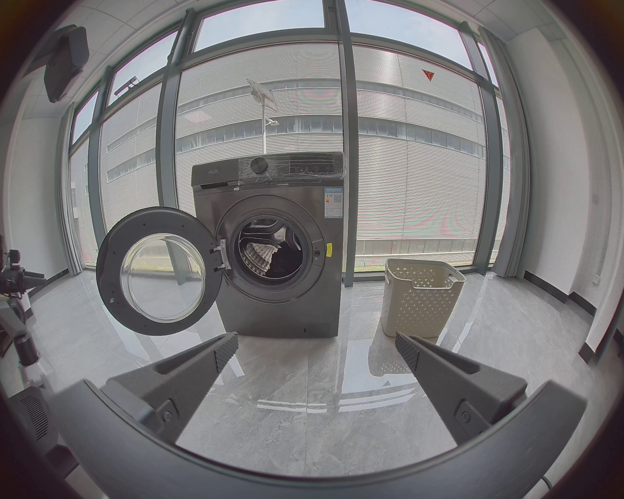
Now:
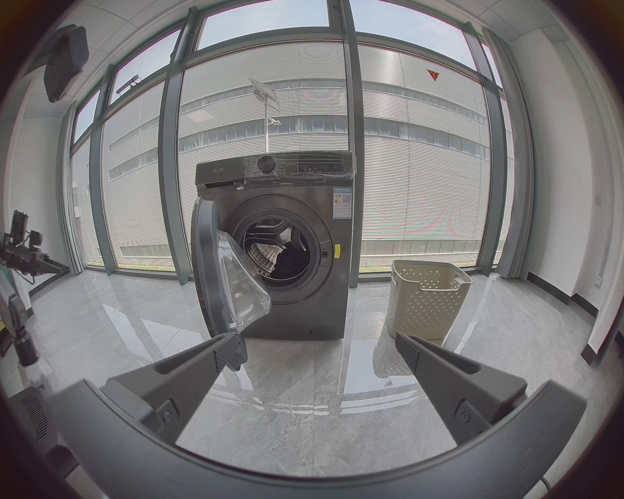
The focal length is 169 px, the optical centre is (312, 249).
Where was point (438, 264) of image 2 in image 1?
[432, 263]
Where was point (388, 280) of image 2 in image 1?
[383, 279]
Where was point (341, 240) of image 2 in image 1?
[333, 239]
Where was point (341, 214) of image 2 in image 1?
[332, 213]
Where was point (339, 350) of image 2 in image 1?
[333, 348]
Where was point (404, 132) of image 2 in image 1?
[402, 131]
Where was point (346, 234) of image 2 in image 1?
[338, 234]
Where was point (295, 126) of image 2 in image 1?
[293, 126]
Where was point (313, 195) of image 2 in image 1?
[306, 195]
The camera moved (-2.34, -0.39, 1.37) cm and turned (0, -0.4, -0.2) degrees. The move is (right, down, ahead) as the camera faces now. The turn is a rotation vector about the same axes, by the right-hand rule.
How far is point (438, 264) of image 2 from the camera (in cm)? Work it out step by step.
In image 1: (432, 263)
Lens distortion: too large to triangulate
Depth ≈ 80.7 cm
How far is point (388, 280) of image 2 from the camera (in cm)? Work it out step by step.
In image 1: (383, 279)
Lens distortion: small
With the camera's turn undone = (383, 279) rotated by (0, 0.4, 0.2) degrees = (384, 279)
Parallax in x = 384 − 388 = -4 px, too small to triangulate
Depth ≈ 132.0 cm
